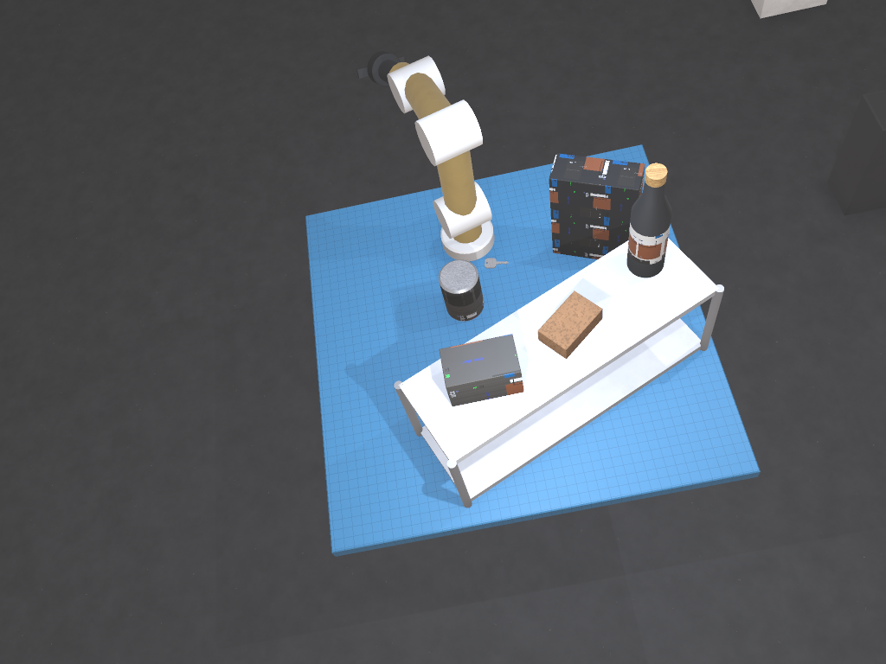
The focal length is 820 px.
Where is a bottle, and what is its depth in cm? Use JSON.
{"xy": [650, 225], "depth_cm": 121.8}
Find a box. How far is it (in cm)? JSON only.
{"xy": [592, 203], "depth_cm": 145.9}
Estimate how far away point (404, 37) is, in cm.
297.6
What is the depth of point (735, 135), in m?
2.543
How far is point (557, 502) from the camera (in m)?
1.386
